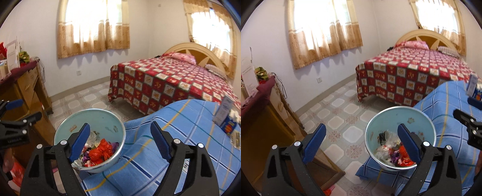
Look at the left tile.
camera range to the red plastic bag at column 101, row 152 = 0.261 meters.
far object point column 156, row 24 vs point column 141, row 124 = Point column 156, row 24.
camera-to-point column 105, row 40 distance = 1.488 meters.
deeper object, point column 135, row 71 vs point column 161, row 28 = Point column 161, row 28.
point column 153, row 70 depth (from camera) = 0.777 meters.
